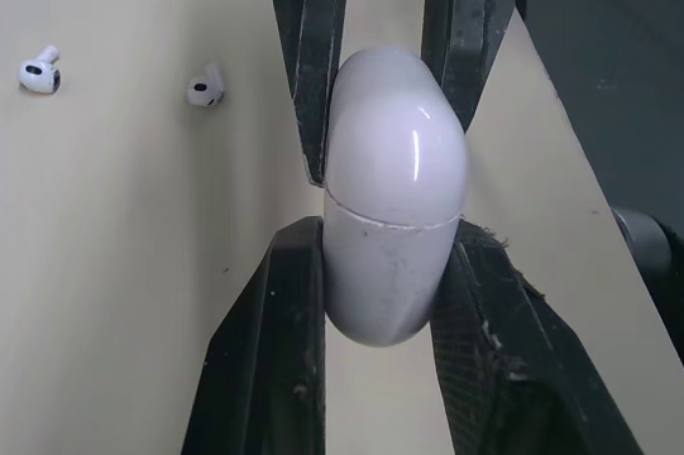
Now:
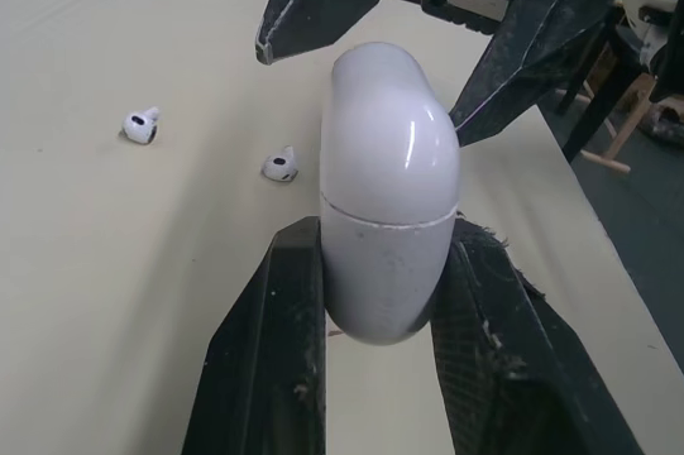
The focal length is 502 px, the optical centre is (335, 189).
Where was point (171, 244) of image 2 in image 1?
[101, 210]
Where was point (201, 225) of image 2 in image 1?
[130, 180]
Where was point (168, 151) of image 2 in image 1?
[78, 96]
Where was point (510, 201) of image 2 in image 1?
hidden
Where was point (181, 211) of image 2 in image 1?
[105, 168]
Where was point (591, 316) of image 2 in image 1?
[539, 198]
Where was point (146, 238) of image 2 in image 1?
[73, 208]
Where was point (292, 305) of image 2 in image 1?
on the gripper
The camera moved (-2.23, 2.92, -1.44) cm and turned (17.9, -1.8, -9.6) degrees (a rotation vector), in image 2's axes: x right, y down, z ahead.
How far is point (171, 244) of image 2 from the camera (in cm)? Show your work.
In image 1: (101, 210)
Lens distortion: small
With the camera's turn undone = (101, 210) rotated by (-17.9, 1.8, 9.6) degrees = (95, 331)
Shift in y = 331 - 244 = 87 px
Pixels from centre = 331 - 189 = 142 px
Depth = (focal length * move down - pixels from centre * move ahead) / shift = (502 * 2.92 - 142 * (-1.44)) / 87 = (1465.84 - (-204.48)) / 87 = 1670.32 / 87 = 19.2 cm
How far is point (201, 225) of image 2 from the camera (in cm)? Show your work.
In image 1: (130, 180)
Lens distortion: small
With the camera's turn undone = (130, 180) rotated by (-17.9, 1.8, 9.6) degrees = (133, 305)
Shift in y = 305 - 225 = 80 px
Pixels from centre = 305 - 189 = 116 px
Depth = (focal length * move down - pixels from centre * move ahead) / shift = (502 * 2.92 - 116 * (-1.44)) / 80 = (1465.84 - (-167.04)) / 80 = 1632.88 / 80 = 20.4 cm
